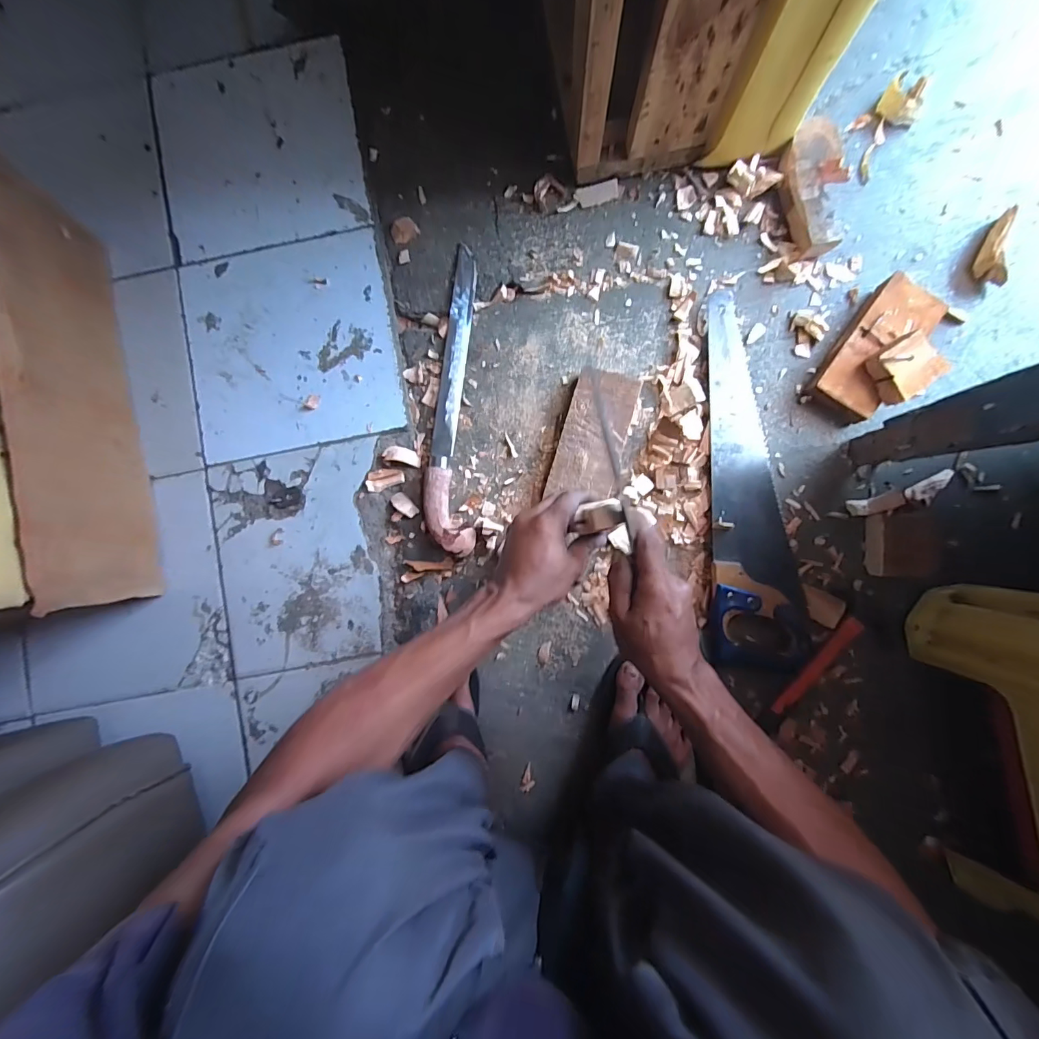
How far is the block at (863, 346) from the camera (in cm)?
55.9
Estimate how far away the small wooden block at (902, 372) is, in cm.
52.8
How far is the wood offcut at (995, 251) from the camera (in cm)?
56.2
